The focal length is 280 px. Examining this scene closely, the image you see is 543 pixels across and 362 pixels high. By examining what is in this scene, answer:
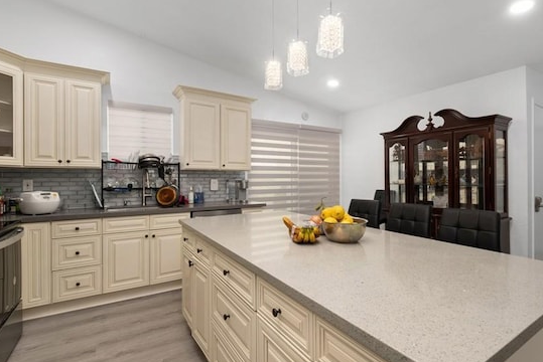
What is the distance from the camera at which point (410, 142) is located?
12.1 feet

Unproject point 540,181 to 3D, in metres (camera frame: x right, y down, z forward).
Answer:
(3.16, 0.00, 3.17)

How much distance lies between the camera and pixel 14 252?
2229 mm

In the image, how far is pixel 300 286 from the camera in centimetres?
94

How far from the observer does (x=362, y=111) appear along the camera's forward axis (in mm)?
4819

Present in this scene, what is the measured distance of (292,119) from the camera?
4704 mm

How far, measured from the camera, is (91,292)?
9.41 feet

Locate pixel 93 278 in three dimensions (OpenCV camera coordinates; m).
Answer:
(-1.71, 0.93, 2.87)

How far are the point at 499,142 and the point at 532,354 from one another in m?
3.04

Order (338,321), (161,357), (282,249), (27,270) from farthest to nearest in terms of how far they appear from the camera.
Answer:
(27,270)
(161,357)
(282,249)
(338,321)

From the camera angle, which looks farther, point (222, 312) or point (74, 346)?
point (74, 346)

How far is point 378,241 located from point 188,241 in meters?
1.35

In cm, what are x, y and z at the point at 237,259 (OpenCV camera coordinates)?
(-15, 36, 132)

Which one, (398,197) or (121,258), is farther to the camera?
(398,197)

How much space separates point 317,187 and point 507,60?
307 cm

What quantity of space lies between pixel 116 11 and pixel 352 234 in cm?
339

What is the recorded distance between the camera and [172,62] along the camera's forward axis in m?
3.77

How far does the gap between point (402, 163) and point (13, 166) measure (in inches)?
171

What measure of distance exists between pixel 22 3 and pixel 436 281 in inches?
171

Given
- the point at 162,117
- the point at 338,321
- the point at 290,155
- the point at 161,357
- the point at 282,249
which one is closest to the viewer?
the point at 338,321

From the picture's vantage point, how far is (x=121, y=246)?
297 centimetres

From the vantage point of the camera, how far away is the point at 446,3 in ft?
7.44
